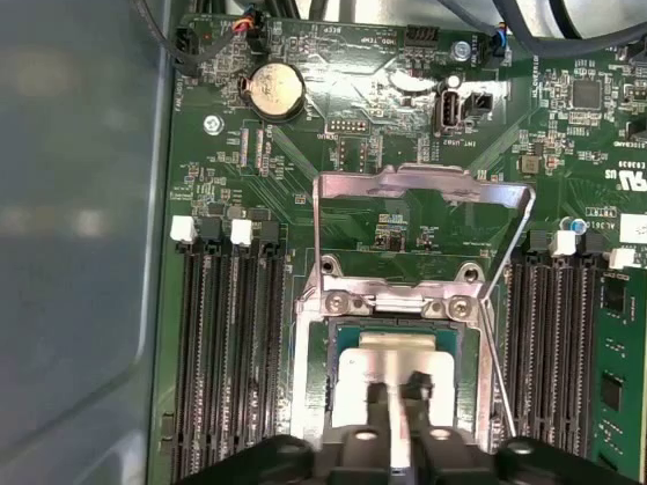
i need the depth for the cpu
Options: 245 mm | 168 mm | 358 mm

168 mm

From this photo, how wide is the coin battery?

22 mm

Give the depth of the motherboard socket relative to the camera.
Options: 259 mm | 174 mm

174 mm

